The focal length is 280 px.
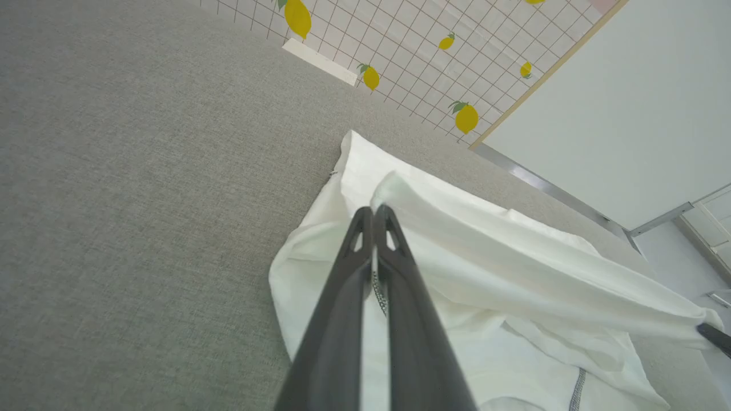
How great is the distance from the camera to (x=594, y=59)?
0.909 m

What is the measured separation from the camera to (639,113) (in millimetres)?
1018

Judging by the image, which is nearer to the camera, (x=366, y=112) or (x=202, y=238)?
(x=202, y=238)

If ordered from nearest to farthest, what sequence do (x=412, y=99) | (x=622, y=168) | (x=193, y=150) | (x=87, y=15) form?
1. (x=193, y=150)
2. (x=87, y=15)
3. (x=412, y=99)
4. (x=622, y=168)

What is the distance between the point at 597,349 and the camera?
0.273 metres

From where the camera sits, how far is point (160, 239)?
166mm

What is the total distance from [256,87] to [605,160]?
1473mm

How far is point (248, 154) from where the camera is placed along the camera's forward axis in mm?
229

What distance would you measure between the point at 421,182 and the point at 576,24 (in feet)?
2.501

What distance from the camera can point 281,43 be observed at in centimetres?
83.9

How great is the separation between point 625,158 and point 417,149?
1335 millimetres

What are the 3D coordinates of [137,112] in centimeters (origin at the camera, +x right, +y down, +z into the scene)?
(-16.9, -6.3, 20.7)

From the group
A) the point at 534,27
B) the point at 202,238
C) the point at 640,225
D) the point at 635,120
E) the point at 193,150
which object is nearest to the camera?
the point at 202,238

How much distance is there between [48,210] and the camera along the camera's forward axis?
14.7 centimetres

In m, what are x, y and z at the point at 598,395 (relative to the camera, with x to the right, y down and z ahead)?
(0.229, 0.194, 0.256)

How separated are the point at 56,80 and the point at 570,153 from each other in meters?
1.498

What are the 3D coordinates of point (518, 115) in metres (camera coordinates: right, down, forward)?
(0.609, -0.314, 1.089)

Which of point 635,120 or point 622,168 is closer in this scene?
point 635,120

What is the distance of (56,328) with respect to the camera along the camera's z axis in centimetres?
12.4

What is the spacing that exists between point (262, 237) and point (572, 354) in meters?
0.311

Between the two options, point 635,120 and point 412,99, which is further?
point 635,120

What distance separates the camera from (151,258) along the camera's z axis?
0.519 ft

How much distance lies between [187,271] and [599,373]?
38.1 cm
